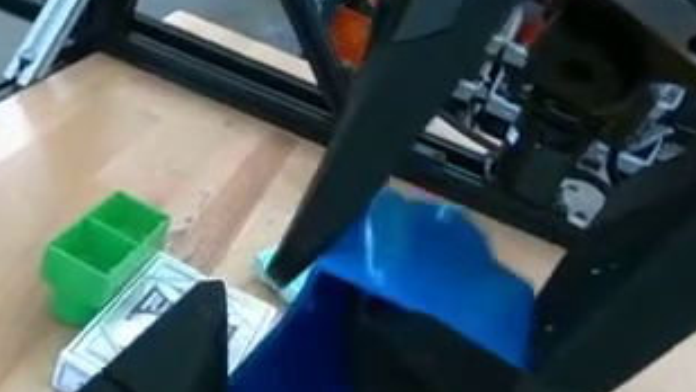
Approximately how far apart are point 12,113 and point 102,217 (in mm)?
171

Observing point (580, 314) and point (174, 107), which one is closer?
point (580, 314)

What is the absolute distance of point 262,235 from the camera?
0.458 meters

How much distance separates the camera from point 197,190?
479 millimetres

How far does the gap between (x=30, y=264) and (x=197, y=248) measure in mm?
100

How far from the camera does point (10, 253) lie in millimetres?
348

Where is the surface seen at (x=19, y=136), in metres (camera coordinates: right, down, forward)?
(-0.218, -0.039, 0.450)

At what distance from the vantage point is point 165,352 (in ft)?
0.249

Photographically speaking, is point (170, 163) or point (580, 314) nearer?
point (580, 314)

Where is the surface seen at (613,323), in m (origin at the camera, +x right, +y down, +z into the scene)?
(0.041, 0.020, 0.125)

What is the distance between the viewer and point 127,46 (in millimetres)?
602

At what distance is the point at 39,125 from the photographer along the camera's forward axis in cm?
47.2

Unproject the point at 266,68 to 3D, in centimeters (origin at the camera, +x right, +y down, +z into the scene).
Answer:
(-7.0, -10.6, 60.2)

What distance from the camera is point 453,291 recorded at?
0.115m

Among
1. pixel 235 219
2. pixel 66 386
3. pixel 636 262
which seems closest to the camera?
pixel 636 262

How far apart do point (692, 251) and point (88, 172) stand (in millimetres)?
391

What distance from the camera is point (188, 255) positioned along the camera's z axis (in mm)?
406

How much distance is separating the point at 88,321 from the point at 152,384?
270 mm

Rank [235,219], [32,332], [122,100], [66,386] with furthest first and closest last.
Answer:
[122,100], [235,219], [32,332], [66,386]

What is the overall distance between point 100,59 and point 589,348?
1.848ft

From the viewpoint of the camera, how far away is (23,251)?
0.354 meters

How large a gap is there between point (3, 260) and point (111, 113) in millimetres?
207
